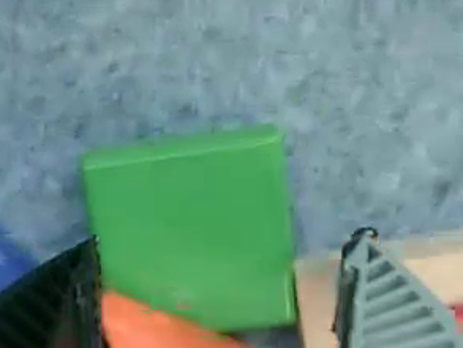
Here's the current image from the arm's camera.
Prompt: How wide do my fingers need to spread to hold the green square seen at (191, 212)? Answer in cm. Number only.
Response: 3.3

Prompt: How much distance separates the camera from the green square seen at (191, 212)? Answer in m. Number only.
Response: 0.122

